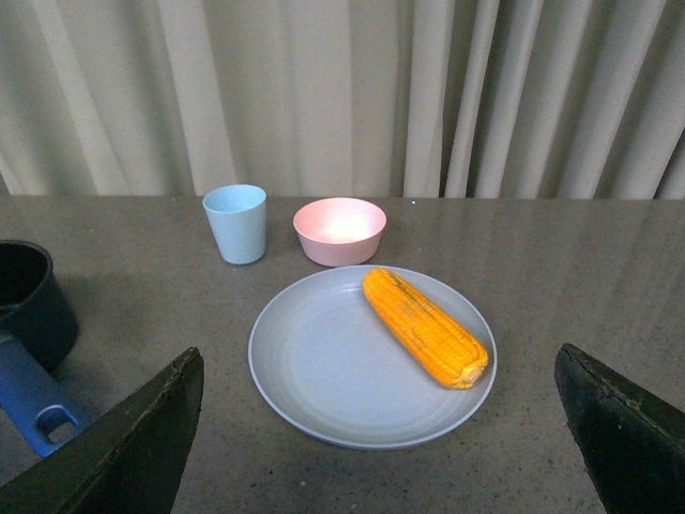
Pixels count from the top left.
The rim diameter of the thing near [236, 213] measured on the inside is 69 millimeters.
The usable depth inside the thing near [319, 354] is 24 millimeters.
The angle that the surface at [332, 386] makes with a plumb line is 89°.
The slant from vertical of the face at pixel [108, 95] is 5°.
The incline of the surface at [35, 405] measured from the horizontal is 11°.
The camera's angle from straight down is 57°.
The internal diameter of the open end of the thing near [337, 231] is 108 millimeters.
